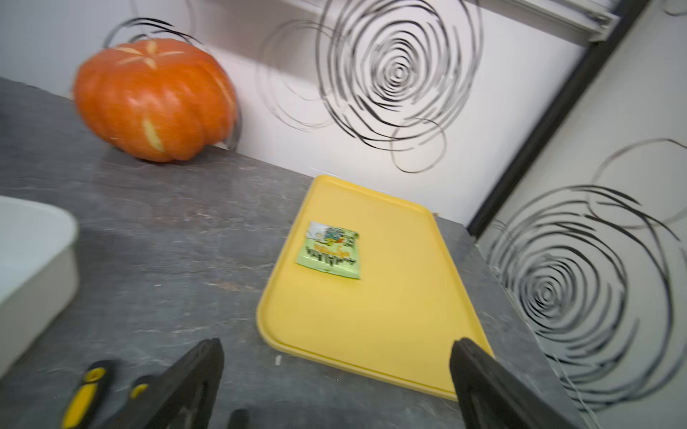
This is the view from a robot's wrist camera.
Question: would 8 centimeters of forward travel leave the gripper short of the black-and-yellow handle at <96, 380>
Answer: Nope

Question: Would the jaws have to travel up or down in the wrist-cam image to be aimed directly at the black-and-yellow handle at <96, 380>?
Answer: Down

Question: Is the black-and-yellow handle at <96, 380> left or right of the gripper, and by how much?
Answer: 16.5 centimeters left

